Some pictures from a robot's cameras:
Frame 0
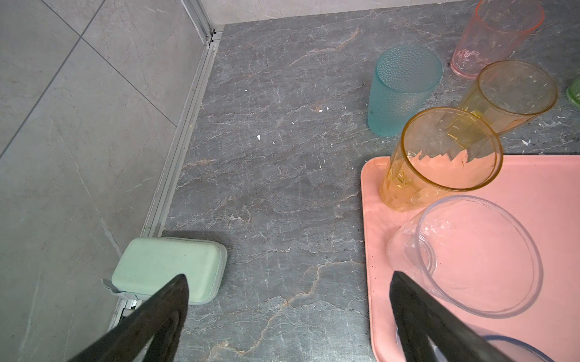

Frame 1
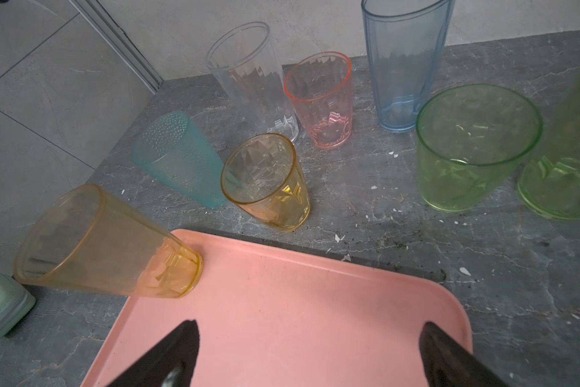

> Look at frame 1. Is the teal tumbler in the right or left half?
Left
